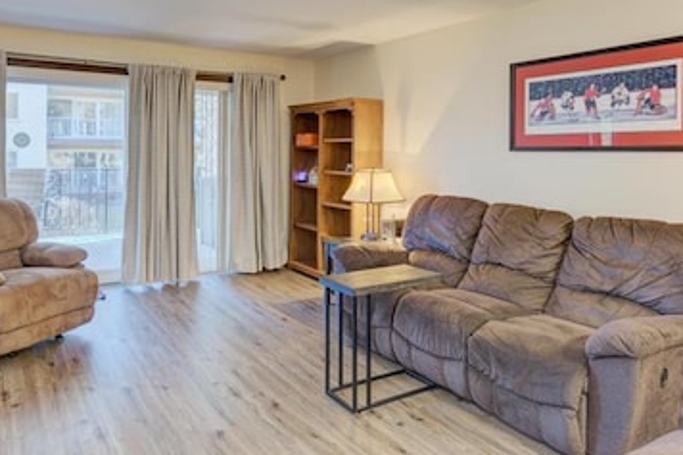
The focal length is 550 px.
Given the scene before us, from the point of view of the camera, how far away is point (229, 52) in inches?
211

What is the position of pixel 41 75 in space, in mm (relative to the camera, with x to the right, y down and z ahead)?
(-2608, -1313, 4473)

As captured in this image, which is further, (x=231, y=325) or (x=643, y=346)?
(x=231, y=325)

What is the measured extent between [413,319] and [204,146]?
3214 millimetres

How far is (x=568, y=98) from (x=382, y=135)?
1.91 metres

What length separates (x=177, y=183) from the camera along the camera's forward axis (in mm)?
5091

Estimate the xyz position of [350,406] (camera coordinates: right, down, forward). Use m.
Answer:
(0.03, 0.90, 2.98)

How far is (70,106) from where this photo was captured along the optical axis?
15.6ft

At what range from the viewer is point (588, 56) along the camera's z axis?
3469 millimetres

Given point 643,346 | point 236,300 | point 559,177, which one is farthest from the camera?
point 236,300

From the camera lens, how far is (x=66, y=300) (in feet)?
11.7

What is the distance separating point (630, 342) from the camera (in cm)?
236

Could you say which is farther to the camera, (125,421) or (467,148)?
(467,148)

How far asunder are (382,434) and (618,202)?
78.3 inches

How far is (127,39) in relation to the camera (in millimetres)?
4723

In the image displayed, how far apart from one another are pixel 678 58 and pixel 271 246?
3.94m

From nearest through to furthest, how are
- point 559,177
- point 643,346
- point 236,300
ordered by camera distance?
1. point 643,346
2. point 559,177
3. point 236,300

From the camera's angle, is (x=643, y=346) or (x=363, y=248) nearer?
(x=643, y=346)

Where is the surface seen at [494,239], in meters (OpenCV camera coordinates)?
(0.96, 0.05, 3.64)

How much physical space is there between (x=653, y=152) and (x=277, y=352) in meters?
2.55

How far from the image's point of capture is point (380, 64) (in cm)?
513

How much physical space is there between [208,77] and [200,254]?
182 centimetres

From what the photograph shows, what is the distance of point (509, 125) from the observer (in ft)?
13.1
